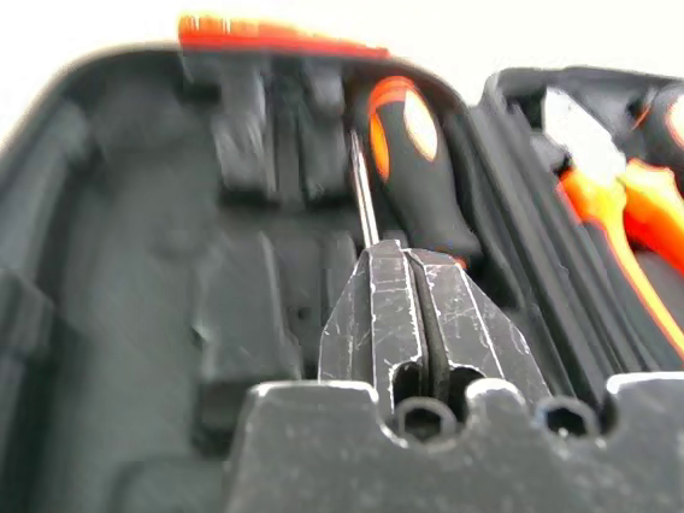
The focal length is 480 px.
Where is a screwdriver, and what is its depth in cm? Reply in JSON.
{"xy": [408, 149], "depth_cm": 16.3}
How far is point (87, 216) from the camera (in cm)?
14.4
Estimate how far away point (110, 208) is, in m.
0.15
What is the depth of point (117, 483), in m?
0.10
